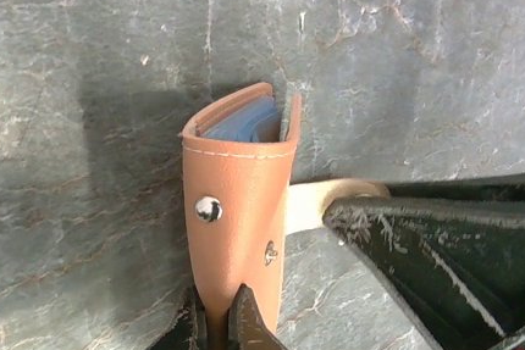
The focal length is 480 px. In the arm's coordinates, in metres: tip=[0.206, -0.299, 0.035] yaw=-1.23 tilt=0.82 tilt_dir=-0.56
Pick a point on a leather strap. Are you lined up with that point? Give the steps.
Leather strap: pixel (236, 250)
Where the gripper would land if lowered vertically: (169, 272)
Error right in the image ≈ -0.011 m (as if seen from straight overhead; perspective puts the point's pixel right of the landing spot)
Error up in the image ≈ 0.028 m
Image right, in the arm's axes = (cos(yaw), sin(yaw)) = (cos(-1.23), sin(-1.23)) = (0.334, -0.942)
Image up, in the arm's axes = (-sin(yaw), cos(yaw)) = (0.942, 0.334)
Move = error right * image right + error up * image up = -0.011 * (0.334, -0.942) + 0.028 * (0.942, 0.334) = (0.023, 0.020) m
Target = tip + move = (0.206, -0.299) + (0.023, 0.020) = (0.229, -0.279) m
Length of the move = sqrt(0.023^2 + 0.020^2) = 0.030 m
Lined up (within 0.02 m)? 0.030 >= 0.02, so no
